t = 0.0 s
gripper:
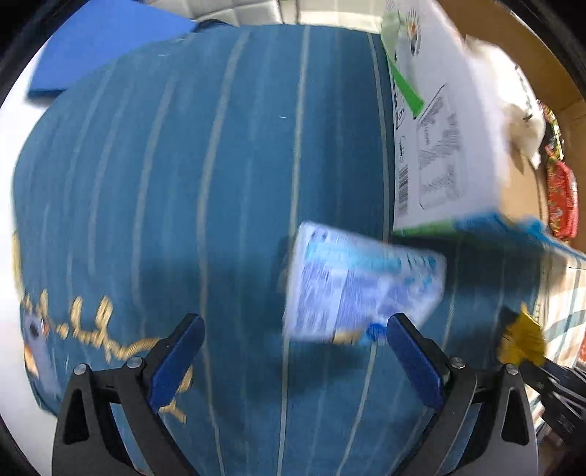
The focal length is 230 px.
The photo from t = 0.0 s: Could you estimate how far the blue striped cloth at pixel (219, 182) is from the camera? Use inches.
Around 6.3 inches.

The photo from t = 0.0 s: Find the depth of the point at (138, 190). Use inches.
Around 6.3 inches.

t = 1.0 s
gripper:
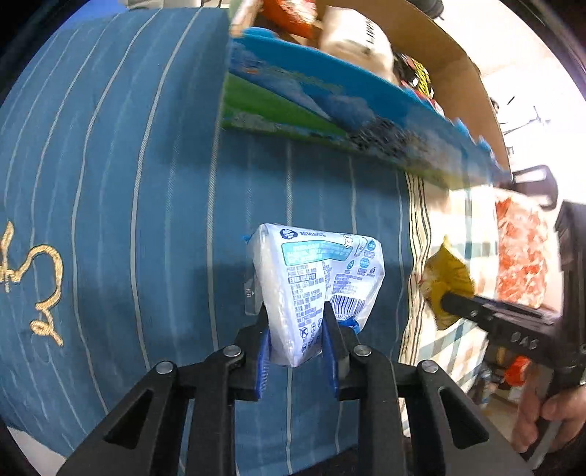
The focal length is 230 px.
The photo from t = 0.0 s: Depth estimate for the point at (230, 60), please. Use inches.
Around 6.2 inches.

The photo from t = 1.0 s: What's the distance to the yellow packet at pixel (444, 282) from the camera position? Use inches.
Around 5.8 inches.

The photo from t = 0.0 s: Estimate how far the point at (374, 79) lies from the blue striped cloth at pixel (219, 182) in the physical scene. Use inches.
Around 6.5 inches.

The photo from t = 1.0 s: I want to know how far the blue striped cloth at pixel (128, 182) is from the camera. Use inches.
Around 5.5 inches.

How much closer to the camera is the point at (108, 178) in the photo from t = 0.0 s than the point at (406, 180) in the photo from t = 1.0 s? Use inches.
3.2 inches.

